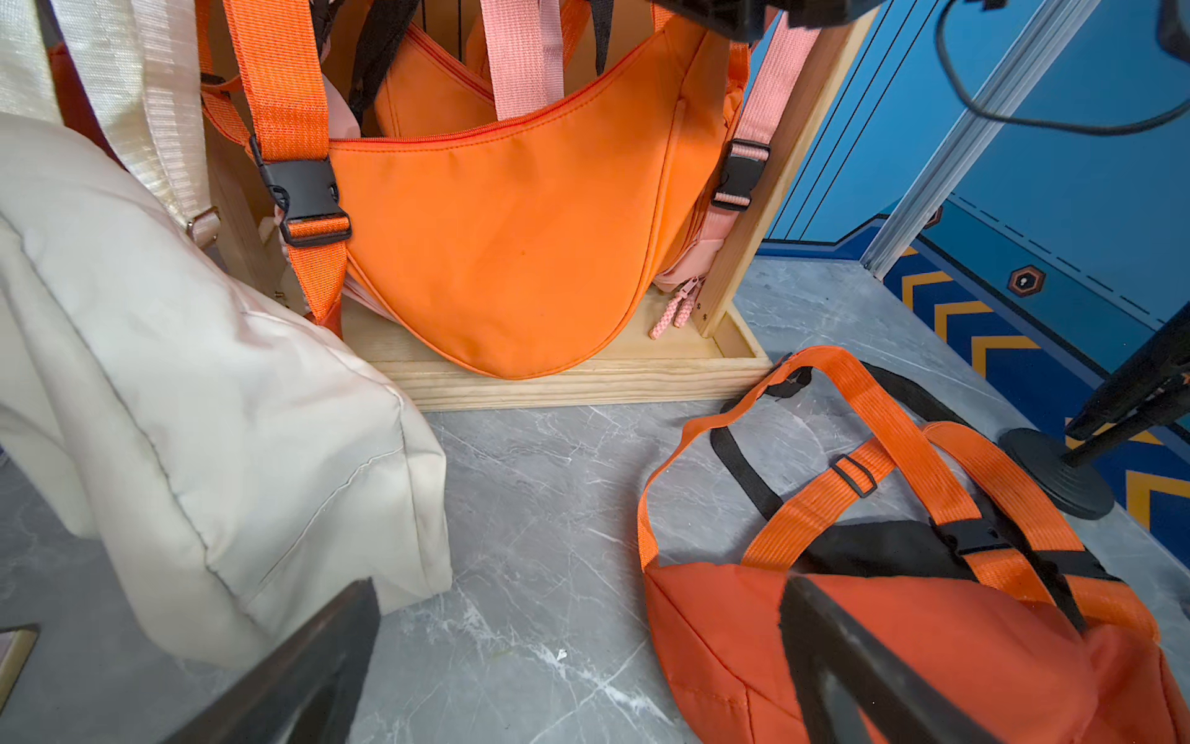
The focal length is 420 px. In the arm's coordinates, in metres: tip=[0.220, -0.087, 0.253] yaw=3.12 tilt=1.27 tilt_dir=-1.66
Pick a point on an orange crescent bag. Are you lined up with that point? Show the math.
Orange crescent bag: pixel (506, 230)
Where the gripper would land if lowered vertically: (503, 737)
Gap right in the picture ≈ -0.044 m
Gap up in the picture ≈ 0.227 m
Picture right, in the arm's axes = (cos(yaw), sin(yaw)) = (cos(3.12), sin(3.12)) = (-1.000, 0.022)
Picture up, in the arm's axes = (-sin(yaw), cos(yaw)) = (-0.022, -1.000)
Move = gap right * picture right + gap up * picture up = -0.044 * (-1.000, 0.022) + 0.227 * (-0.022, -1.000) = (0.039, -0.228) m
Goal = tip + move = (0.220, -0.087) + (0.039, -0.228) = (0.259, -0.315) m
Length of the move = sqrt(0.039^2 + (-0.228)^2) = 0.231 m
Lined up (within 0.02 m)? 0.231 >= 0.02, so no
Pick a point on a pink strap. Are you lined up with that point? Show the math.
Pink strap: pixel (522, 24)
Where the gripper would land if lowered vertically: (503, 737)
Gap right in the picture ≈ -0.051 m, after correcting for the viewing angle (in raw pixels, the point is right of the landing spot)
Gap up in the picture ≈ 0.304 m
Picture right, in the arm's axes = (cos(yaw), sin(yaw)) = (cos(3.12), sin(3.12)) = (-1.000, 0.022)
Picture up, in the arm's axes = (-sin(yaw), cos(yaw)) = (-0.022, -1.000)
Move = gap right * picture right + gap up * picture up = -0.051 * (-1.000, 0.022) + 0.304 * (-0.022, -1.000) = (0.044, -0.305) m
Goal = tip + move = (0.220, -0.087) + (0.044, -0.305) = (0.264, -0.392) m
Length of the move = sqrt(0.044^2 + (-0.305)^2) = 0.308 m
Lined up (within 0.02 m)? 0.308 >= 0.02, so no
